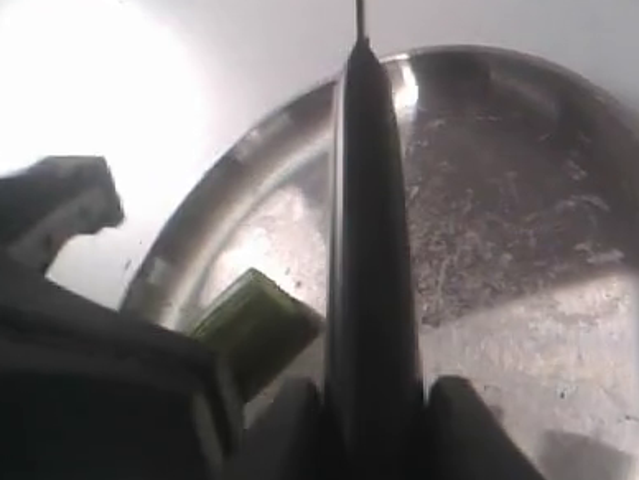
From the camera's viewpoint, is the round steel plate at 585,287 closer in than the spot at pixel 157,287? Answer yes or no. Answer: yes
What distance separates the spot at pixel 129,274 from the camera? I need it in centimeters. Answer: 41.5cm
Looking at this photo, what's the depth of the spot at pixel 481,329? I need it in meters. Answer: 0.278m
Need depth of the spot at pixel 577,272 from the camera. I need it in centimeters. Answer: 26.8cm
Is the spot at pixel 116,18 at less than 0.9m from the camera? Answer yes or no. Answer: yes
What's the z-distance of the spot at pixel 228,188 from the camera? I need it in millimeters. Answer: 385mm
